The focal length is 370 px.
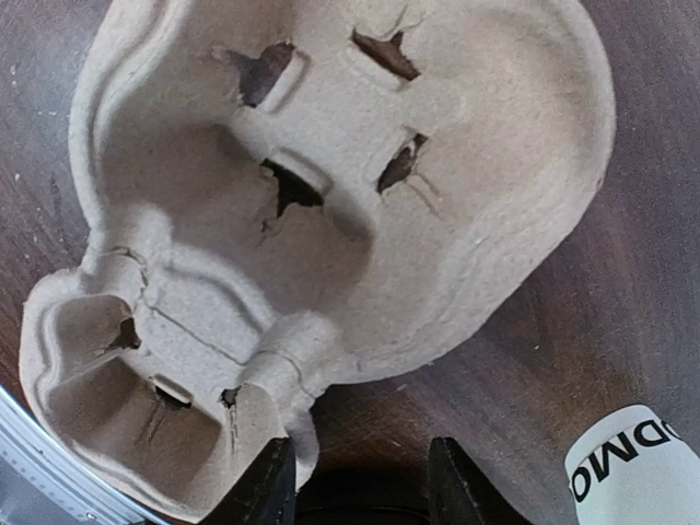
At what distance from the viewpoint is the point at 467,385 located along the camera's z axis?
0.460ft

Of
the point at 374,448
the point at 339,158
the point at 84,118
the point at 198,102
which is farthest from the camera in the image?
the point at 374,448

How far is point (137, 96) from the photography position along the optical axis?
2.52 inches

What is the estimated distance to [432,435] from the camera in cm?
15.2

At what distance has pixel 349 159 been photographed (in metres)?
0.107

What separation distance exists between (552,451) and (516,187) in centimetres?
16.5

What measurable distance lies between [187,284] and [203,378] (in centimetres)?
2.7

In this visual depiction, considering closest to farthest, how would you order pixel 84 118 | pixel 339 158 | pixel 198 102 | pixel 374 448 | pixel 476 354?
pixel 84 118
pixel 198 102
pixel 339 158
pixel 476 354
pixel 374 448

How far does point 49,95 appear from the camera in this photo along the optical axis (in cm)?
9.5

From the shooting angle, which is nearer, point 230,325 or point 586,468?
point 230,325

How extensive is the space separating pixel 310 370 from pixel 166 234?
0.046 meters

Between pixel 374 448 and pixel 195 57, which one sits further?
pixel 374 448

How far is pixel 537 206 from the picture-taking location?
0.223 feet

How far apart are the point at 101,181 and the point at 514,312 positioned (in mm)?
134

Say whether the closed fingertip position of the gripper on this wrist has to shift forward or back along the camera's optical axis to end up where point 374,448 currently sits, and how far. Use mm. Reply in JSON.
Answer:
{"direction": "forward", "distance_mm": 64}

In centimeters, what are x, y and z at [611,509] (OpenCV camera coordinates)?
(11.5, 11.2, 11.2)

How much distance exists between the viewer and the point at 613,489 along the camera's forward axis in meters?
0.118

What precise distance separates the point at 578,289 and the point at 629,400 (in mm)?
91

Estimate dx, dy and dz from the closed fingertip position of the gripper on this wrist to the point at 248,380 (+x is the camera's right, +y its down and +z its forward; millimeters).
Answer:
(-28, -25, -5)

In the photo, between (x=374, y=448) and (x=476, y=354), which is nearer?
(x=476, y=354)

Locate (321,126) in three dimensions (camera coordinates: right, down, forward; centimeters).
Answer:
(-1.0, -3.9, 10.3)

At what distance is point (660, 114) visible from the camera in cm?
9.6

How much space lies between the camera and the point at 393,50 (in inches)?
3.70

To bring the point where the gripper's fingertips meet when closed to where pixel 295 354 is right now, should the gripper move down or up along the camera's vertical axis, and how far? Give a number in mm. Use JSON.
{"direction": "up", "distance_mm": 32}

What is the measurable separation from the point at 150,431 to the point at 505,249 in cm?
14.9

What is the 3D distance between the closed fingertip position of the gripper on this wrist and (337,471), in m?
0.085

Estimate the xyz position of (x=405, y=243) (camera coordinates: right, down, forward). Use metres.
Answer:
(0.013, -0.004, 0.093)
